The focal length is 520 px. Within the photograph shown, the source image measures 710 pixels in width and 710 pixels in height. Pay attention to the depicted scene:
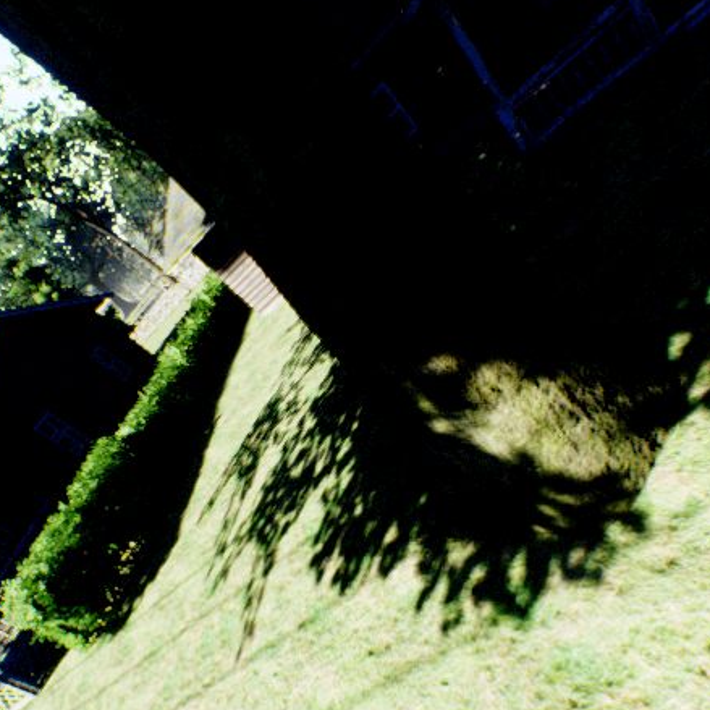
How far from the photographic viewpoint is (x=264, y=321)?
63.2 ft

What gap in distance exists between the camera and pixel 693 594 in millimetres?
3593

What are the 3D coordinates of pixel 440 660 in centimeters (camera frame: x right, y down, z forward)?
(80, 289, 459)

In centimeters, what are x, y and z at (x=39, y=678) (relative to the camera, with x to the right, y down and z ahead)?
(-745, 763, 1122)

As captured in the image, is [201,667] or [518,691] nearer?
[518,691]

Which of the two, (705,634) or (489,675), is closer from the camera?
(705,634)

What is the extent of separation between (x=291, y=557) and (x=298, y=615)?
3.69 feet

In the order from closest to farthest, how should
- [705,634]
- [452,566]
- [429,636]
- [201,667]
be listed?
1. [705,634]
2. [429,636]
3. [452,566]
4. [201,667]

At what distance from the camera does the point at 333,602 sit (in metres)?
6.17

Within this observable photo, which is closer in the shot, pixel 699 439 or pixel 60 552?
pixel 699 439

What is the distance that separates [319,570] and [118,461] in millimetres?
8020

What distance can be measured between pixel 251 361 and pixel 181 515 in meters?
6.01

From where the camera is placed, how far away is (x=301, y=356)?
13.5 metres

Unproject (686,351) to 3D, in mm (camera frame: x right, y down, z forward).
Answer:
(3209, -1, 5131)

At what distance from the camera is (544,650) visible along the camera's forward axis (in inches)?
158

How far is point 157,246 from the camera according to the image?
56273 millimetres

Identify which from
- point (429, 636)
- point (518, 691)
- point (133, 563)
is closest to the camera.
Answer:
point (518, 691)

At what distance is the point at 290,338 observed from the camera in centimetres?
1529

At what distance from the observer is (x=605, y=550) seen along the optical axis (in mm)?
4262

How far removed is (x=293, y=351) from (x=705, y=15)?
34.6ft

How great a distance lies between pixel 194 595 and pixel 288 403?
4619 millimetres

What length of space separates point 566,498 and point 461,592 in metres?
1.53

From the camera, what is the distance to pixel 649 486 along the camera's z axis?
14.5 feet
